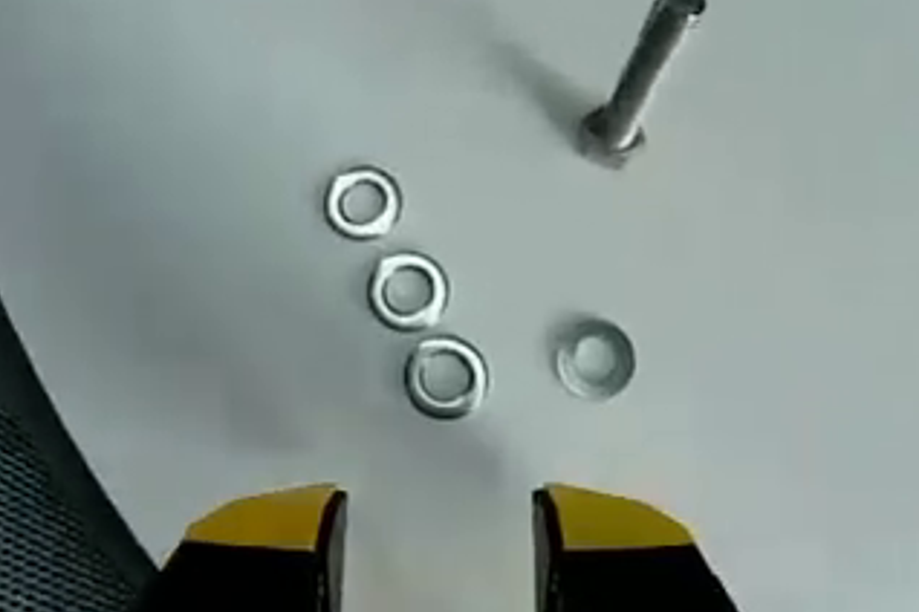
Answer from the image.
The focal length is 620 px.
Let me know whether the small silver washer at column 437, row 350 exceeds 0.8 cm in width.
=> yes
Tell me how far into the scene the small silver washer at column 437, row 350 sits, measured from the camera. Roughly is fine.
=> around 14 cm
